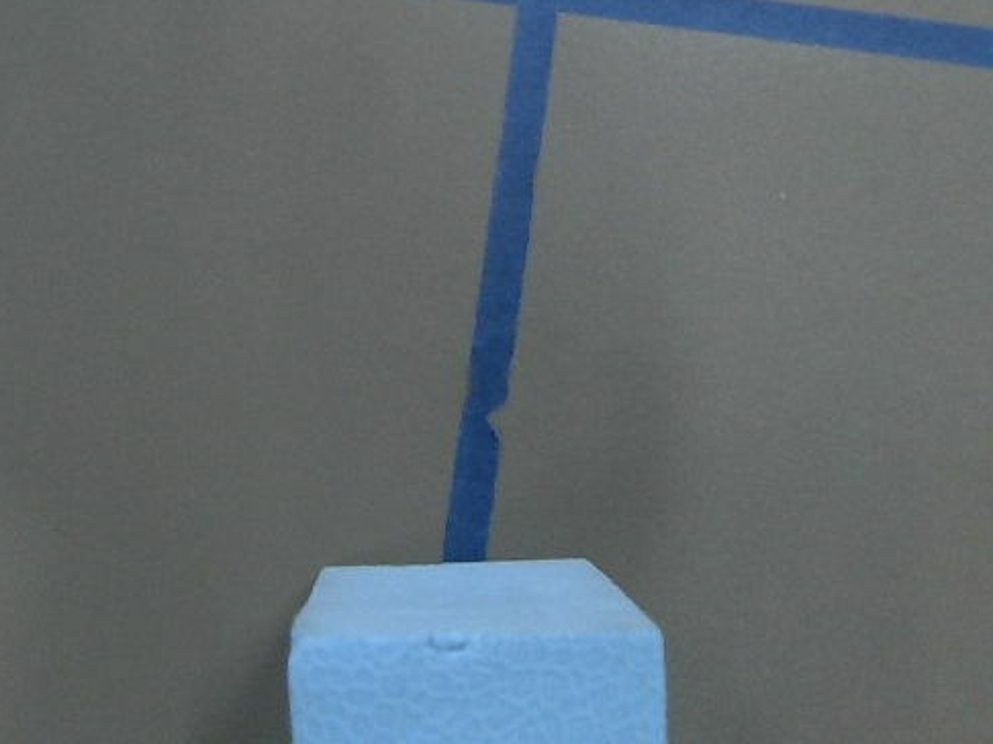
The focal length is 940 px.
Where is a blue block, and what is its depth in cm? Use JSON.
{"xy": [526, 651], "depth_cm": 13.9}
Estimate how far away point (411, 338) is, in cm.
21.6
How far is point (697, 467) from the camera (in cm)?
21.1
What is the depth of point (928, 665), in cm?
20.4
